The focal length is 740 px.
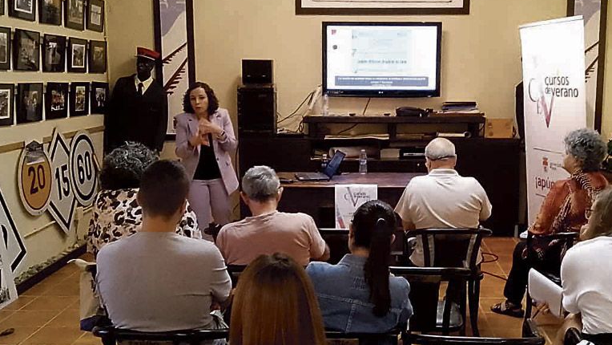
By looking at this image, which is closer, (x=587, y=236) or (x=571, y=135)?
(x=587, y=236)

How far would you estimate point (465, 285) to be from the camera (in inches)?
151

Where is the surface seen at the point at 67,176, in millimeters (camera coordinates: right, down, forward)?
(-1940, 32, 6204)

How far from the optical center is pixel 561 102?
569cm

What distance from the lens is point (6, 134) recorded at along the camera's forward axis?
5232 mm

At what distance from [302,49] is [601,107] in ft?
9.65

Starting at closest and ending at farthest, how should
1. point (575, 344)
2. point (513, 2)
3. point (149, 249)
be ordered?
point (575, 344), point (149, 249), point (513, 2)

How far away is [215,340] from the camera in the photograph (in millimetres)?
3041

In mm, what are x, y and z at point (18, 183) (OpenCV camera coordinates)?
(-2015, 79, 5369)

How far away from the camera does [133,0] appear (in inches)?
284

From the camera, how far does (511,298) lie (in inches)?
184

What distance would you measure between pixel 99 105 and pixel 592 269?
5.36 meters

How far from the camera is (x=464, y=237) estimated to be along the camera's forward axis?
3867 mm

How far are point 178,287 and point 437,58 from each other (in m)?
4.73

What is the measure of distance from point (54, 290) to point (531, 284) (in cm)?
356

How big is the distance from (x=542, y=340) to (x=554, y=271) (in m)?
1.85

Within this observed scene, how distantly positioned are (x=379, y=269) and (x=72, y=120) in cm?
434

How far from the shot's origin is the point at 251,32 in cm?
718

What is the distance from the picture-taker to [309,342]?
1.68 m

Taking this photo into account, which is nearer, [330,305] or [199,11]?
[330,305]

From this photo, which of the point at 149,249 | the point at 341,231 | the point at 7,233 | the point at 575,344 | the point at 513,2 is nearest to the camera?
the point at 575,344

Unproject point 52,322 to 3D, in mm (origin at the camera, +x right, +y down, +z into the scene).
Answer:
(-1586, 945, 4744)

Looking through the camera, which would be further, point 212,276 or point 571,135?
point 571,135
